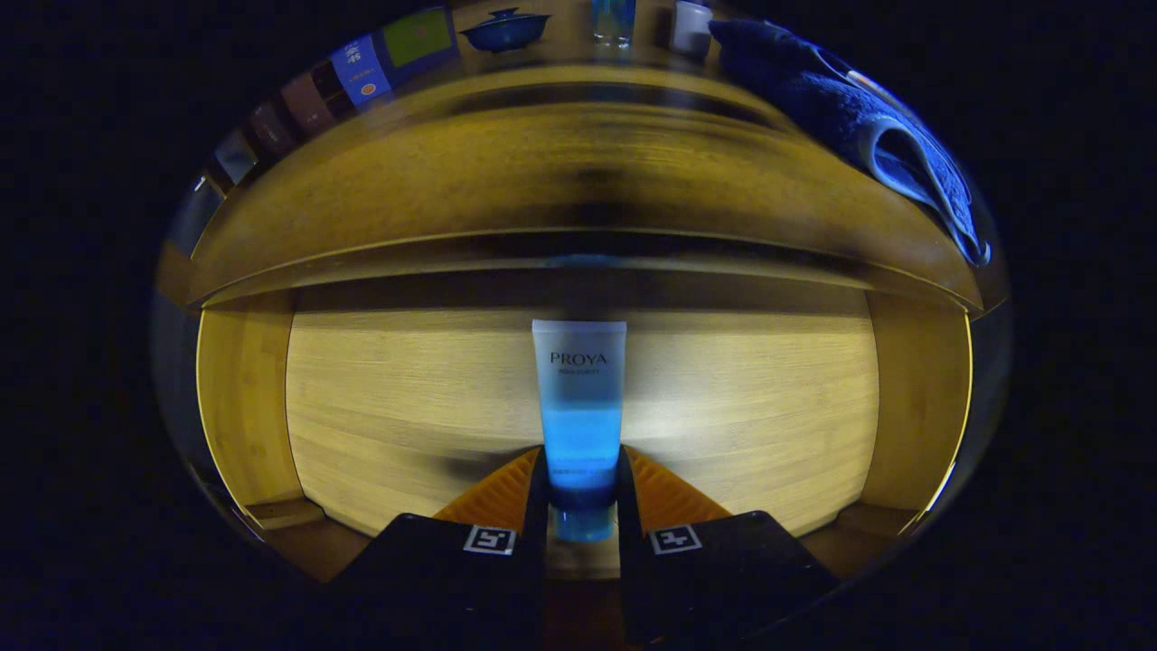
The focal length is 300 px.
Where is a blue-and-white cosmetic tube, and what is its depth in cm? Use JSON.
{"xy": [580, 346], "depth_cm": 11.2}
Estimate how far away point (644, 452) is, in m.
0.151
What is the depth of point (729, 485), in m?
0.147
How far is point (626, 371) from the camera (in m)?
0.157
